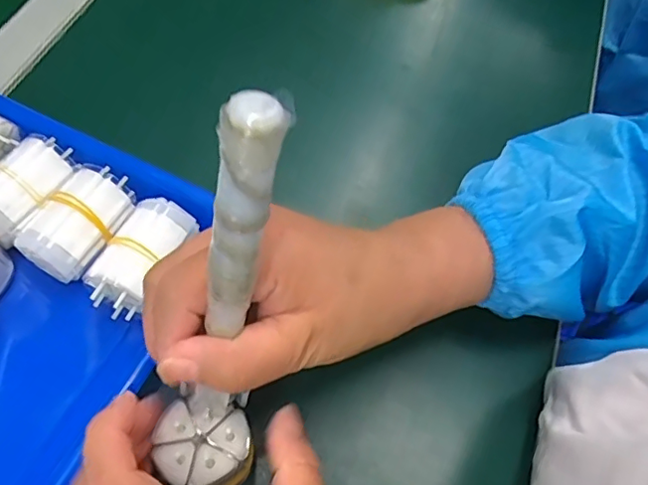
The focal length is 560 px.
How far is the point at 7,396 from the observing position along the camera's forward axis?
309 mm

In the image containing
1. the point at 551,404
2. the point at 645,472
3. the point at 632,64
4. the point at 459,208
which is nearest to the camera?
the point at 645,472

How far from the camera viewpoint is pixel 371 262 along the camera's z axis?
9.27 inches

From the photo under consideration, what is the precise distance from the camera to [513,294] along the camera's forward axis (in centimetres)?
28.1

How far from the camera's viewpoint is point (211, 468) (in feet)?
0.767

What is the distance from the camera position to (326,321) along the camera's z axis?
0.224 meters

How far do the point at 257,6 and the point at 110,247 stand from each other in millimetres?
350

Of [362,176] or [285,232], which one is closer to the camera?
[285,232]

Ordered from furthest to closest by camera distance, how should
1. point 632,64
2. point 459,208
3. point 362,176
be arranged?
point 632,64, point 362,176, point 459,208

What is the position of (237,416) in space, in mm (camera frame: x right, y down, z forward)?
(-38, 76, 243)

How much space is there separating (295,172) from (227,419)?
439 millimetres

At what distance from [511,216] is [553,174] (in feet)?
0.114

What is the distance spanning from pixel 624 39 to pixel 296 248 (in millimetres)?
724

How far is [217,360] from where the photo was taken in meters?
0.210

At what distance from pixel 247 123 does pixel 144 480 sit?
0.437 ft

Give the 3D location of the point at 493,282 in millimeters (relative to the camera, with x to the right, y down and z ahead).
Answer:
(86, 20, 283)

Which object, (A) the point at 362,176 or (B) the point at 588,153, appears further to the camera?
(A) the point at 362,176

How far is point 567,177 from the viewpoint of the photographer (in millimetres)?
282

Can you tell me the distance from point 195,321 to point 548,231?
6.71 inches

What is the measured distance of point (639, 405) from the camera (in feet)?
0.662

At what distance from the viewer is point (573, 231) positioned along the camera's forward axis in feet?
0.870

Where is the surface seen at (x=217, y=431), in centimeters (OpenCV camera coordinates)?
(-4.6, 8.1, 23.9)

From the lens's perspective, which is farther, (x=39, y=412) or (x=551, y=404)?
(x=39, y=412)
